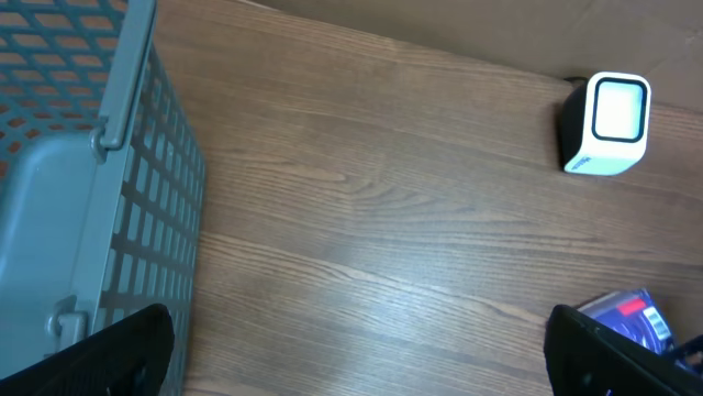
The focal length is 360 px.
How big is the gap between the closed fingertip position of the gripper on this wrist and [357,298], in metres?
0.371

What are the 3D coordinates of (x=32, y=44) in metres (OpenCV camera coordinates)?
(-0.321, -0.155, 0.354)

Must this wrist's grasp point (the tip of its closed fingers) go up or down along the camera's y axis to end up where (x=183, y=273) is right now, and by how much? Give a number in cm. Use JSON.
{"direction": "down", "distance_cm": 4.8}

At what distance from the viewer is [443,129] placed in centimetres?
53.7

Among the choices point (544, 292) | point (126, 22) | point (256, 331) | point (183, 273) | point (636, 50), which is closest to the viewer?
point (126, 22)

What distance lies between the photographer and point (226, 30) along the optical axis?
57.3 centimetres

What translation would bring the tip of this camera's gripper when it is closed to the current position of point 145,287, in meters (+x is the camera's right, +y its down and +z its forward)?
(-0.166, 0.037, 0.189)

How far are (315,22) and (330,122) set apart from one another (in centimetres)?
18.9

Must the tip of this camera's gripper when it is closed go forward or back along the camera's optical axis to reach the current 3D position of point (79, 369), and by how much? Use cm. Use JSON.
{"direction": "back", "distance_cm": 3.0}

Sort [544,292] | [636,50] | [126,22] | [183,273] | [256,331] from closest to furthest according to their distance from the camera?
[126,22] → [183,273] → [256,331] → [544,292] → [636,50]

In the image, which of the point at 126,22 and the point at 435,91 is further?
the point at 435,91

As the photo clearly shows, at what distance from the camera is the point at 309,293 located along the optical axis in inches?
17.83

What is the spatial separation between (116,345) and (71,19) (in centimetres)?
36.1

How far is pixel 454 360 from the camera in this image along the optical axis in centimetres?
43.8

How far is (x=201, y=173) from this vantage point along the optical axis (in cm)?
45.4

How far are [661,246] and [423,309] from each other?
35.8 centimetres

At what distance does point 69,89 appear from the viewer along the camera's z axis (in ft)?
1.361

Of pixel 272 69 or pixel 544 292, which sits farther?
pixel 272 69

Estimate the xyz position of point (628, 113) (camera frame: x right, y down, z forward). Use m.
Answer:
(0.372, -0.115, 0.476)

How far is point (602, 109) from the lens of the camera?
47.5 centimetres

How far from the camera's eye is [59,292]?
1.396ft

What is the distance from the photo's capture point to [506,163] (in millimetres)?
526

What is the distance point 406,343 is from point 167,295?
0.913 ft

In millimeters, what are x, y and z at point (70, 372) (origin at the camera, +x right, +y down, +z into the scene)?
(-50, 31, 63)

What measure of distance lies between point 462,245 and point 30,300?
1.773 ft

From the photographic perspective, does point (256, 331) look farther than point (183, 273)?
Yes

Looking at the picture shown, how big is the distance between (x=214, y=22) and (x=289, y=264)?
1.357ft
